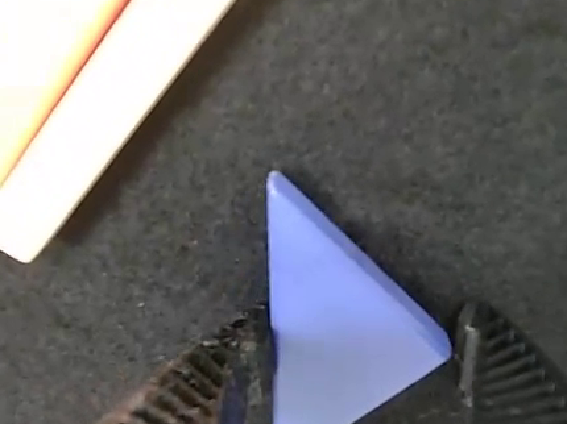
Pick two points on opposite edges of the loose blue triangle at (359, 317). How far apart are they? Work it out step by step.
Physical size ≈ 3.0 cm
Edges: (270, 320), (428, 316)
Size in pixels = sqrt((428 - 270)^2 + (320 - 316)^2) = 158 px
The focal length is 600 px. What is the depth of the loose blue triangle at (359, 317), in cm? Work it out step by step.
Depth = focal length * physical size / size in pixels = 600 * 3.0 / 158 = 11.4 cm
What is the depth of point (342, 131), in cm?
10.0
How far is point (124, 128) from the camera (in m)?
0.094
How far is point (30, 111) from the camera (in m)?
0.093
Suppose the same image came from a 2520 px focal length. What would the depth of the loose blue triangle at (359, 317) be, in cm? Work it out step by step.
Depth = focal length * physical size / size in pixels = 2520 * 3.0 / 158 = 47.8 cm
